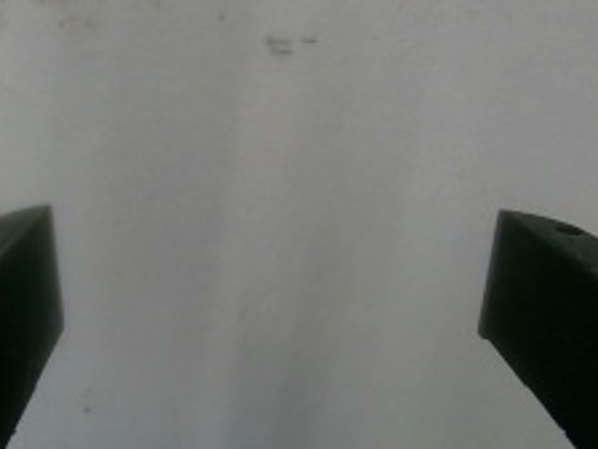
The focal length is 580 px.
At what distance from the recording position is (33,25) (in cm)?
18.8

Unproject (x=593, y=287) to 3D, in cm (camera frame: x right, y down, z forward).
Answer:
(3.9, 0.8, 8.4)

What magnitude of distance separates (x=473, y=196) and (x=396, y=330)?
0.165 ft

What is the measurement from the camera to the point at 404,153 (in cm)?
19.3

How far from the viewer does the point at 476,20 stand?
188 millimetres

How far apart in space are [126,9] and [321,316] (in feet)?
0.40

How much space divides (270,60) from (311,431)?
0.13 meters

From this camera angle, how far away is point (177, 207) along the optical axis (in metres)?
0.20

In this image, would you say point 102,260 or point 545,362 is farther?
point 102,260

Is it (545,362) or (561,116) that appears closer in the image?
(545,362)

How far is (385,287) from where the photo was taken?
19.8 cm

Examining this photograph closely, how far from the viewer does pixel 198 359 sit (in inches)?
7.96

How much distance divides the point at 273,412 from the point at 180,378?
35 millimetres

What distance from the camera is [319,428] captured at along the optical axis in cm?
20.5

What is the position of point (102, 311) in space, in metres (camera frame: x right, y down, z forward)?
(-0.070, 0.031, 0.200)

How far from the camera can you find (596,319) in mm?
84

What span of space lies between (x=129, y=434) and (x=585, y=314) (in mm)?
170

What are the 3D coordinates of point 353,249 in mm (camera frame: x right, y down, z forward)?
(17, 8, 197)

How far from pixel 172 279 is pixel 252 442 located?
65 millimetres

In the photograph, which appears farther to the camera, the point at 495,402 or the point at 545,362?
the point at 495,402

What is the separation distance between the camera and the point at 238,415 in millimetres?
205
